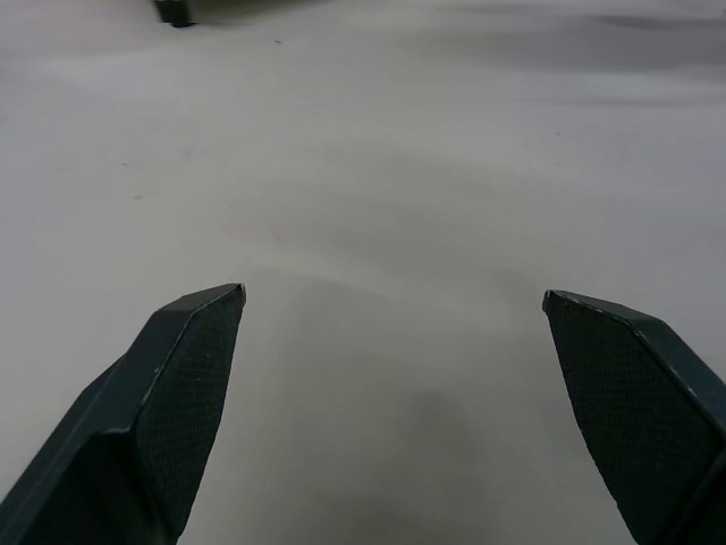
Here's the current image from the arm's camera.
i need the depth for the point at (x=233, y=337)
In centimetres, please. It's about 9.2 centimetres away.
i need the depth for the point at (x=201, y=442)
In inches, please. I'd say 2.9 inches.
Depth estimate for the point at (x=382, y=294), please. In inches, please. Depth: 5.4 inches.
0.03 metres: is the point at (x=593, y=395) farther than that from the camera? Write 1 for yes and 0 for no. 1
